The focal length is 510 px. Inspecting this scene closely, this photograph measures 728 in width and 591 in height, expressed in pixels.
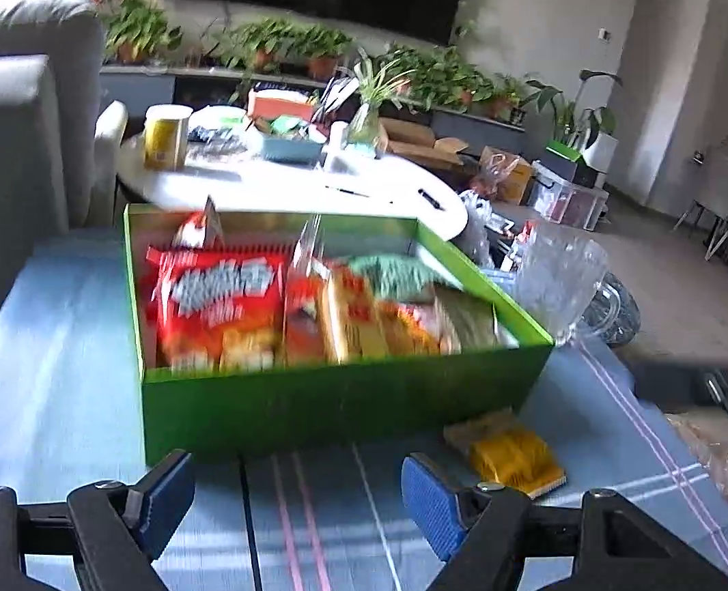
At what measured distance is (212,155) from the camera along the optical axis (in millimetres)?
1030

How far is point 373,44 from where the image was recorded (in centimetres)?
251.1

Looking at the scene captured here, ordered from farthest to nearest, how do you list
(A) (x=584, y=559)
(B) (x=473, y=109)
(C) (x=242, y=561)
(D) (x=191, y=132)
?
(B) (x=473, y=109) → (D) (x=191, y=132) → (C) (x=242, y=561) → (A) (x=584, y=559)

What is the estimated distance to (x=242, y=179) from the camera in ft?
3.107

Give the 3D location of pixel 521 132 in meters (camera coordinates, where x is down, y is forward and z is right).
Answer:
(-0.975, 2.861, 0.954)

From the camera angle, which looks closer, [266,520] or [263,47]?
[266,520]

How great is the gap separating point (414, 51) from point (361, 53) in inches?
12.04

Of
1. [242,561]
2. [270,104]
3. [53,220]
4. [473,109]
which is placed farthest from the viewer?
[473,109]

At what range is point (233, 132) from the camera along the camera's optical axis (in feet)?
3.627

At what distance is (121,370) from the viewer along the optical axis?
1.016 ft

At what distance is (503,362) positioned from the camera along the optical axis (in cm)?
32.9

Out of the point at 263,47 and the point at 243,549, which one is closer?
the point at 243,549

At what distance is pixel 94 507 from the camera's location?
0.265 ft

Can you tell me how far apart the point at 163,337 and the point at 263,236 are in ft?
0.596

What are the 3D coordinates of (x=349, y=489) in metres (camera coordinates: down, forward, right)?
(0.110, 0.278, -0.007)

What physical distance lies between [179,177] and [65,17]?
47.8 centimetres

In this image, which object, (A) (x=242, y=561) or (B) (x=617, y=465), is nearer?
(A) (x=242, y=561)

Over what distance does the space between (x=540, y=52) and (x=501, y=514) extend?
3.396m

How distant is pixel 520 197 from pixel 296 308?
276.2cm

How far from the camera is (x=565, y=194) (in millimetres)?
2690

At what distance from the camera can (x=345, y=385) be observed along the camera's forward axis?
0.277 metres

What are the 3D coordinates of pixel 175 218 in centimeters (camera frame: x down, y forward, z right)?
(-6.3, 38.6, -14.8)

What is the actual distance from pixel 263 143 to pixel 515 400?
2.804 ft
